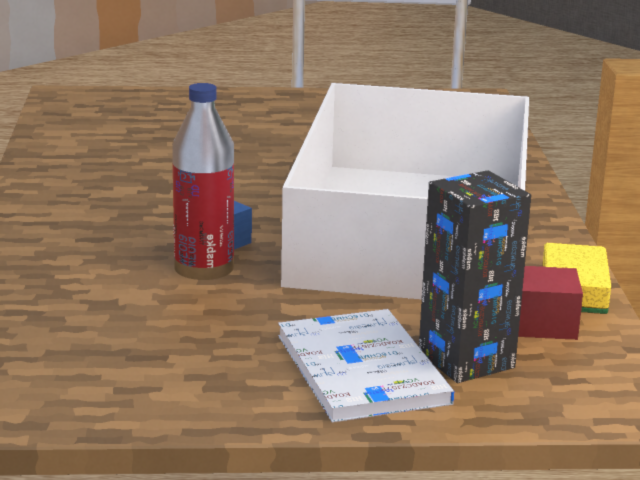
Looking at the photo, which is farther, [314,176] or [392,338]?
[314,176]

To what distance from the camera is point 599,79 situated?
5.110 metres

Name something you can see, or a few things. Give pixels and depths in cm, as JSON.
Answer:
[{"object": "box", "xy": [473, 274], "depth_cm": 135.6}, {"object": "bottle", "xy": [203, 190], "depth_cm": 155.6}]

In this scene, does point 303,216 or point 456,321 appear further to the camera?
point 303,216

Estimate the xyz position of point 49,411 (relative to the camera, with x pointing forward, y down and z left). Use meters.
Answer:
(1.332, 0.161, 0.254)

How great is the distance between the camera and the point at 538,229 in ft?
5.763

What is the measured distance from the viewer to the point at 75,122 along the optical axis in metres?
2.074

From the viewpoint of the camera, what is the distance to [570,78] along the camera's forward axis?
16.771 ft

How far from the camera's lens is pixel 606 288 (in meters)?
1.534

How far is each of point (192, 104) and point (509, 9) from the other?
4492mm

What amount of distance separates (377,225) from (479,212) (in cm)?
22.9

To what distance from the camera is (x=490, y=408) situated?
1358 mm

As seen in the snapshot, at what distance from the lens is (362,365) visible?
1.397m

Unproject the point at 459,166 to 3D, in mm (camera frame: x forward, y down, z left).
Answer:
(1900, -98, -187)

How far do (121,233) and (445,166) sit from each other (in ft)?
1.505

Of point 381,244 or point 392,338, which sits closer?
point 392,338

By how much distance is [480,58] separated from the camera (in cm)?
531.2

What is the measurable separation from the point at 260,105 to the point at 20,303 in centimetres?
72.6
